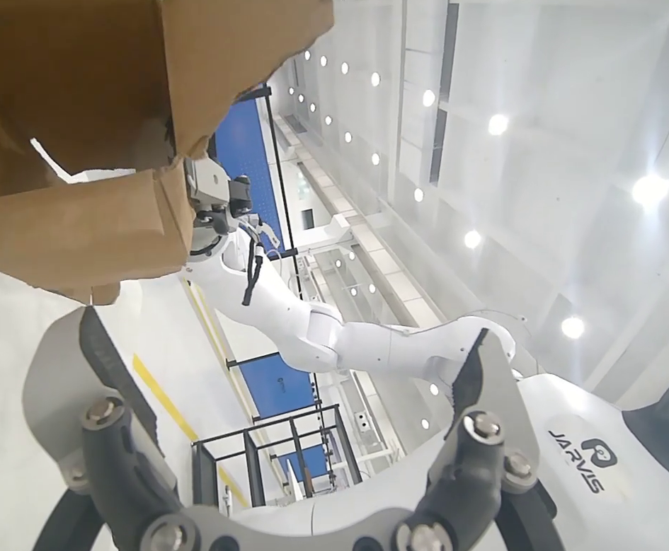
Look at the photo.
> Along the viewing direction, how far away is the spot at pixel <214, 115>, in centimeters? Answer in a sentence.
The spot at pixel <214, 115> appears at a camera distance of 9.4 centimeters.
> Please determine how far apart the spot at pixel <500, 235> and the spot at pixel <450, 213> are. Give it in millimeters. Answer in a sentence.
The vector from the spot at pixel <500, 235> to the spot at pixel <450, 213> has a length of 970 millimeters.
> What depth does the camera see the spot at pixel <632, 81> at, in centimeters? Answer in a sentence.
The z-distance from the camera to the spot at pixel <632, 81> is 331.1 centimeters.
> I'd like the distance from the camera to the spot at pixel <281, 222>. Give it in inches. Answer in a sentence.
From the viewpoint of this photo, the spot at pixel <281, 222> is 132.6 inches away.
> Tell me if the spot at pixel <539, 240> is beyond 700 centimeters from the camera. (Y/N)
N
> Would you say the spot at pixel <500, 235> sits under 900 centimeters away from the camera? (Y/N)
Y
